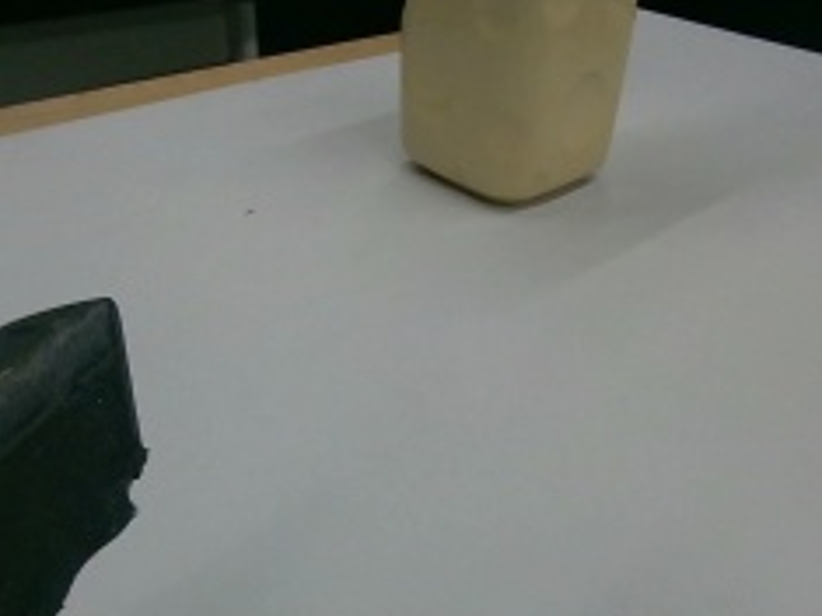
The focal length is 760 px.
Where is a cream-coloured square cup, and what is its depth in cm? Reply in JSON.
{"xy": [522, 57], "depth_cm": 29.9}
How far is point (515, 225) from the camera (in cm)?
33.4
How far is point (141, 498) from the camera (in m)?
0.197
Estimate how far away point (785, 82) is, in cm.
53.0
